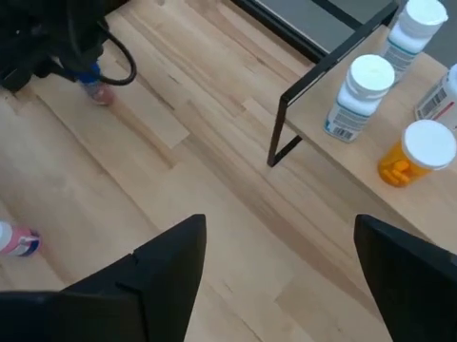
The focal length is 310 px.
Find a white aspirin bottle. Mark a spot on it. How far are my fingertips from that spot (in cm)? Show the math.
Where the fingertips would meet: at (284, 226), depth ≈ 10.9 cm
White aspirin bottle: at (423, 17), depth ≈ 29.4 cm
Ahead = object depth - fingertip depth = 29.4 - 10.9 = 18.5 cm
Right of the fingertips ≈ 15.2 cm
Down from the fingertips ≈ -16.9 cm
Straight-line distance = √(ahead² + right² + down²) = √(18.5² + 15.2² + (-16.9)²) = 29.3 cm
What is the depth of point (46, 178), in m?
0.467
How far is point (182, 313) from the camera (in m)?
0.081
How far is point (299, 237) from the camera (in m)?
0.444
